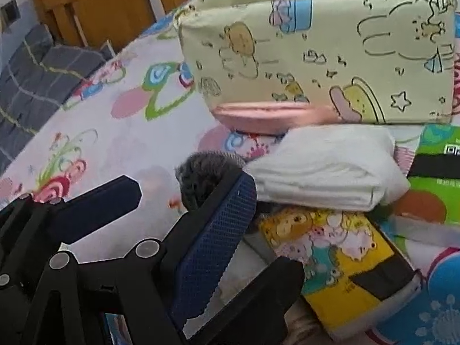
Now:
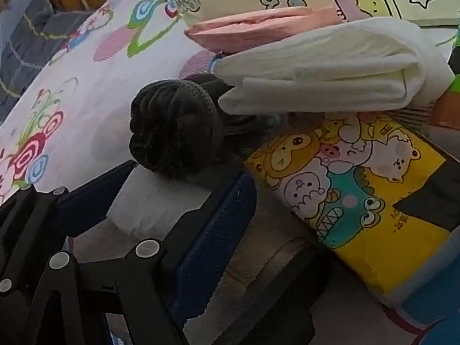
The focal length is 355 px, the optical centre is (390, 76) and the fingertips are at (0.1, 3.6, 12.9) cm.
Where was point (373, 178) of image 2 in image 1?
[341, 256]
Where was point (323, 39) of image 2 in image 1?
[319, 165]
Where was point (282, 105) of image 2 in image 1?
[289, 199]
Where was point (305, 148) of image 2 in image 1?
[301, 225]
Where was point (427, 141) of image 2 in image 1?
[384, 236]
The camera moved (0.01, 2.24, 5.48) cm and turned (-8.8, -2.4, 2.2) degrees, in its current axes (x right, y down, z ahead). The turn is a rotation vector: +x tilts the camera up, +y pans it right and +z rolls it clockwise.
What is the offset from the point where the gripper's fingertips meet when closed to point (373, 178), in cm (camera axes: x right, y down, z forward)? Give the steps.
Match in image 1: (341, 256)
Lens distortion: large, but it has little effect on this depth
With the camera's turn undone = (341, 256) rotated by (8.8, 2.4, -2.2) degrees = (364, 193)
Shift in y = 193 - 178 = 15 px
Pixels from centre = 193 - 76 = 117 px
Depth = (focal length * move down - pixels from centre * move ahead) / shift = (355 * 2.24 - 117 * 5.48) / 15 = (795.2 - 641.16) / 15 = 154.04 / 15 = 10.3 cm
Right of the camera = (x - centre x) * depth / focal length = (373 - 390) * 10.3 / 355 = -0.5 cm
Down from the camera = (y - centre y) * depth / focal length = (178 - 76) * 10.3 / 355 = 3.0 cm
Offset = (right, down, depth) - fingertips = (-0.5, 3.0, 10.3) - (0.1, 3.6, 12.9) = (-0.6, -0.6, -2.6) cm
Between the fingers? maybe
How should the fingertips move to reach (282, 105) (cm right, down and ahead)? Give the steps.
Match in image 1: (289, 199)
Lens distortion: too large to triangulate
Depth ~ 11.2 cm
Right of the camera = (x - centre x) * depth / focal length = (282 - 390) * 11.2 / 355 = -3.4 cm
Down from the camera = (y - centre y) * depth / focal length = (105 - 76) * 11.2 / 355 = 0.9 cm
Offset = (right, down, depth) - fingertips = (-3.4, 0.9, 11.2) - (0.1, 3.6, 12.9) = (-3.5, -2.7, -1.7) cm
Between the fingers? no
